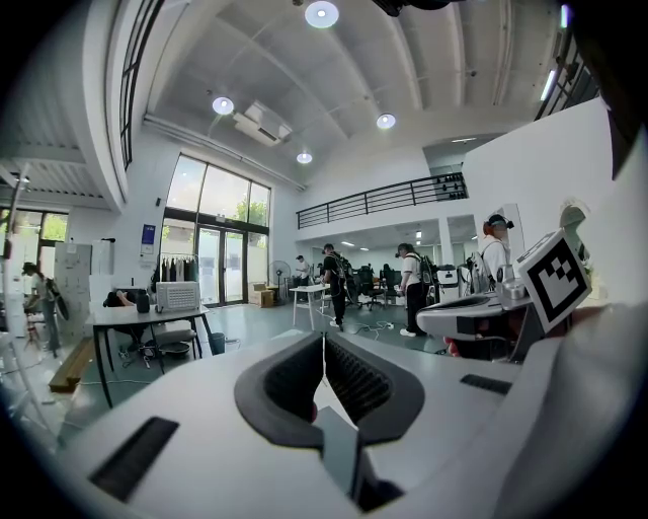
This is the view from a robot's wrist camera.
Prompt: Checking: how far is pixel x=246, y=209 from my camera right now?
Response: 483.7 cm

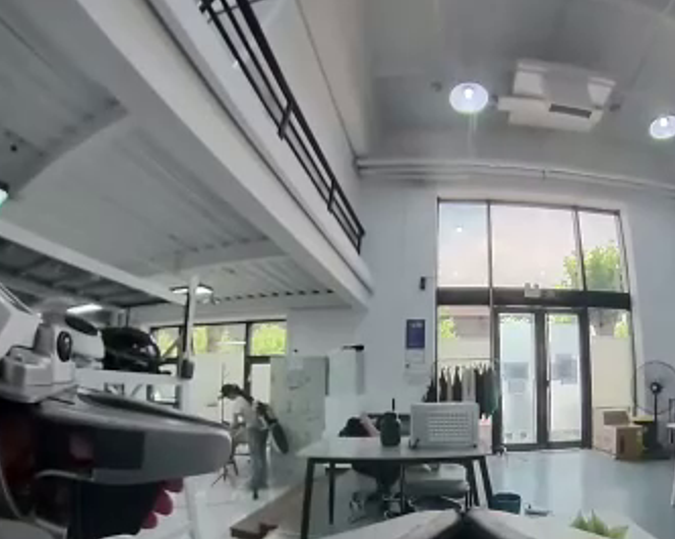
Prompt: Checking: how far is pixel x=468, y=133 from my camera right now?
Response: 495.1 cm

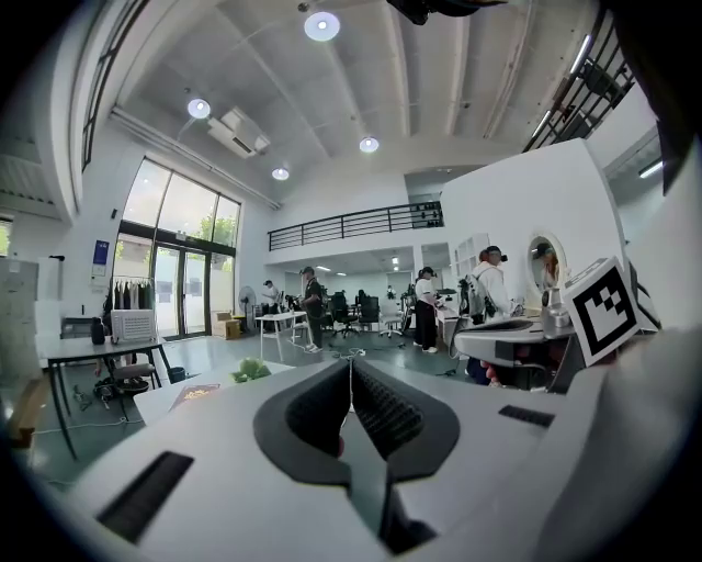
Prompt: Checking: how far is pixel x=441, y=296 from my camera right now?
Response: 368.8 cm

